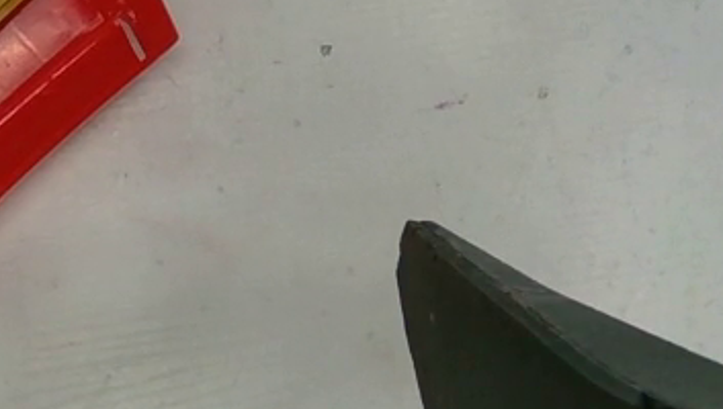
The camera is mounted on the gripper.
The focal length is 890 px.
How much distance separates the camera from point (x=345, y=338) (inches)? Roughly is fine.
Around 14in.

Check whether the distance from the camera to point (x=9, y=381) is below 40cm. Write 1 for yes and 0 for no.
1

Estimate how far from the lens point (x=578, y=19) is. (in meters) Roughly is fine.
Around 0.39m.

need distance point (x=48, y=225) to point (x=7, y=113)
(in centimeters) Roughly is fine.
Around 6cm.

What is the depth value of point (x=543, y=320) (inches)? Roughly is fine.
Around 4in.

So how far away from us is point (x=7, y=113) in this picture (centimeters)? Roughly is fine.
Around 27cm.

